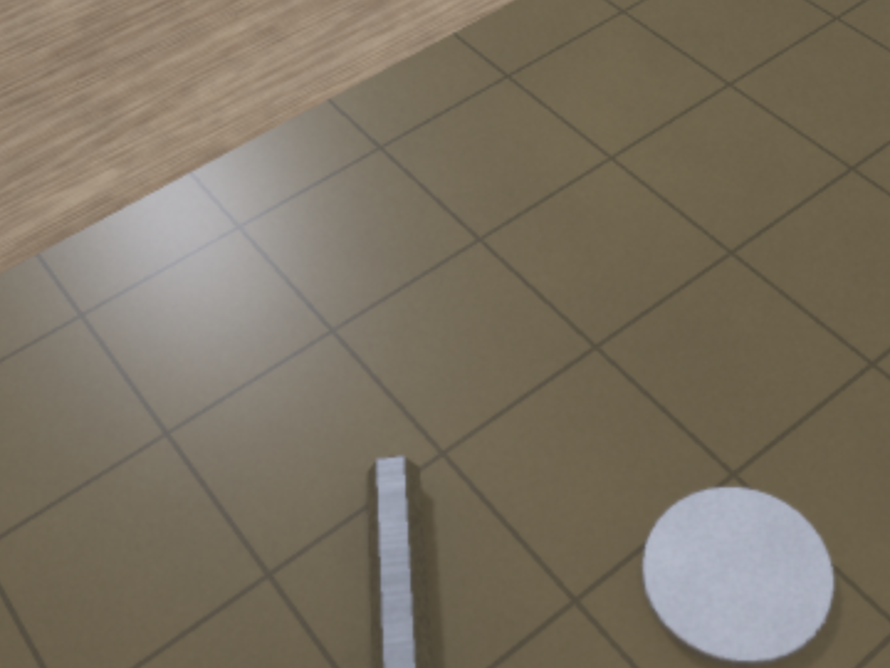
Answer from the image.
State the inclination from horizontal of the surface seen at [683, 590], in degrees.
roughly 0 degrees
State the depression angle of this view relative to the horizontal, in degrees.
roughly 52 degrees
